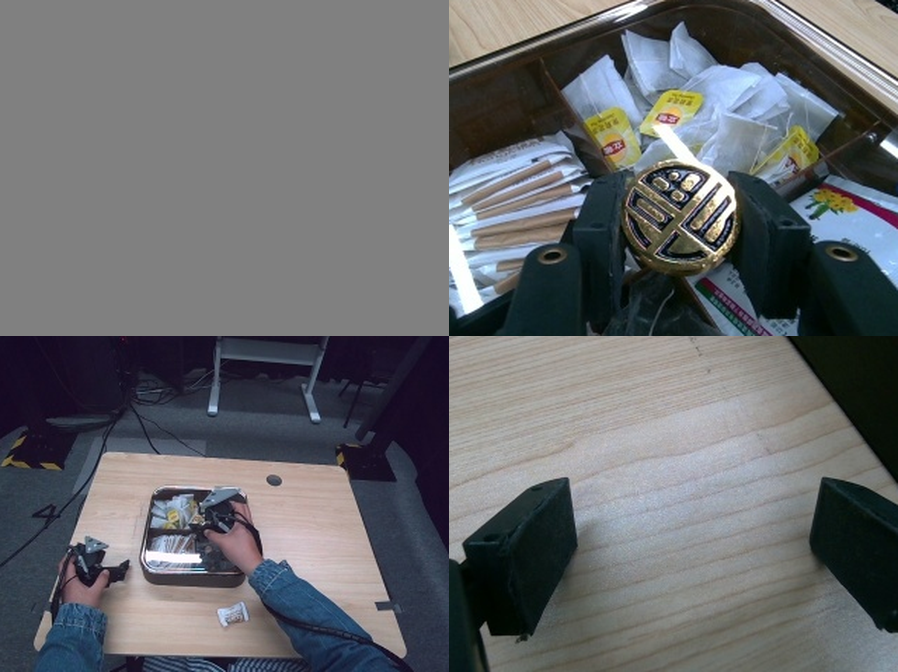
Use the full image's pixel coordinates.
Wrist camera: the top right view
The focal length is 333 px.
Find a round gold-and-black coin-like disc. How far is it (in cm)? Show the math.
Location: (680, 217)
Edges: (680, 161), (680, 275)
Apparent span = 275 - 161 = 114 px
Actual span ≈ 3.2 cm
Distance = focal length * actual span / apparent span = 333 * 3.2 / 114 = 9.3 cm
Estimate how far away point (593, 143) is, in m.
0.159
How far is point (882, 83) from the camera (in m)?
0.163
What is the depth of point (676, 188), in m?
0.092
